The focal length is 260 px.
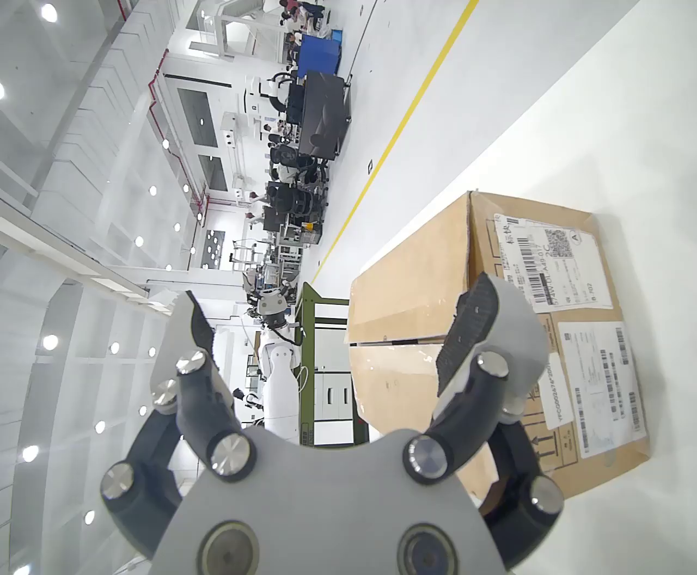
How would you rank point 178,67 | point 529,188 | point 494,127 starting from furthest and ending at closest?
point 178,67 > point 494,127 > point 529,188

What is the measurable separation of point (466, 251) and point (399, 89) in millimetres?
2506

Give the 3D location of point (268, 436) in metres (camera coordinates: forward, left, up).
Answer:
(0.060, 0.017, -0.037)

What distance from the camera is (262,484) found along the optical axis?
0.052 meters

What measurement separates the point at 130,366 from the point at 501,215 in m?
6.929

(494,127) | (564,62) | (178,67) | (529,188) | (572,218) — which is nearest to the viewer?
(572,218)

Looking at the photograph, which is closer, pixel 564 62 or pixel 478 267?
pixel 478 267

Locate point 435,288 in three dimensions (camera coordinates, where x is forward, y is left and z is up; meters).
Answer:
(0.251, -0.094, -0.012)

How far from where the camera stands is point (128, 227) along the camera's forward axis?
5032 millimetres

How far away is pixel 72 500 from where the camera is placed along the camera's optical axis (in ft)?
11.675

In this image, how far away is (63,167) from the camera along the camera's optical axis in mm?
3468

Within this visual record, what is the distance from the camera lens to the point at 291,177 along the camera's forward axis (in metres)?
4.282

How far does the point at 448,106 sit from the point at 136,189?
6098 millimetres

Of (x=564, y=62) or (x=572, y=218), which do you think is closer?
(x=572, y=218)

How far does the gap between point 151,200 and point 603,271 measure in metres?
7.147

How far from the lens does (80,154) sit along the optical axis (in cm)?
366.1

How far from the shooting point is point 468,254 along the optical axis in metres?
0.206

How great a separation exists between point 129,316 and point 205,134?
467.1 centimetres

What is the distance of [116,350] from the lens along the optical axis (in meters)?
4.900

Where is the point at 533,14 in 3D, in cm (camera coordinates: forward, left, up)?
(92.8, -80.7, 108.0)

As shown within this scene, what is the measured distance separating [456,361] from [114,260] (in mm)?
6477

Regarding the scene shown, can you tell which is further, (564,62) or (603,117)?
(564,62)

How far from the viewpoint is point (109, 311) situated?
4.786 metres
